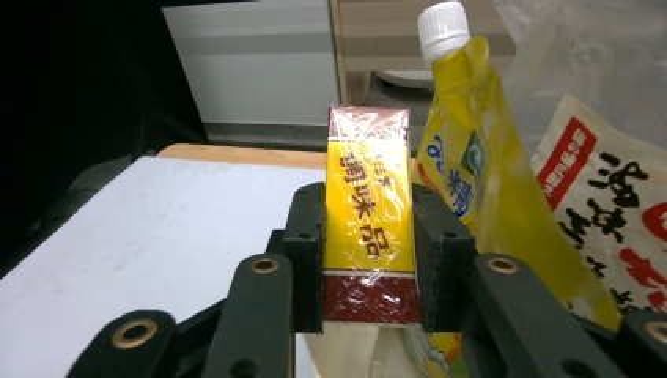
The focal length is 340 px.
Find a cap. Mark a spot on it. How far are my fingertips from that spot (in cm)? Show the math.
Where the fingertips would meet: at (359, 208), depth ≈ 11.2 cm
Cap: at (441, 21), depth ≈ 13.7 cm
Forward = object depth − fingertip depth = 13.7 − 11.2 = 2.5 cm
Right of the fingertips ≈ 3.5 cm
Down from the fingertips ≈ -7.4 cm
Distance = √(forward² + right² + down²) = √(2.5² + 3.5² + (-7.4)²) = 8.6 cm
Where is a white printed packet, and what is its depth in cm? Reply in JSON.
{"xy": [601, 169], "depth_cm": 12.3}
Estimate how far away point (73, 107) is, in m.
1.255
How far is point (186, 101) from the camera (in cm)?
129.3
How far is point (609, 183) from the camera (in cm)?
12.3
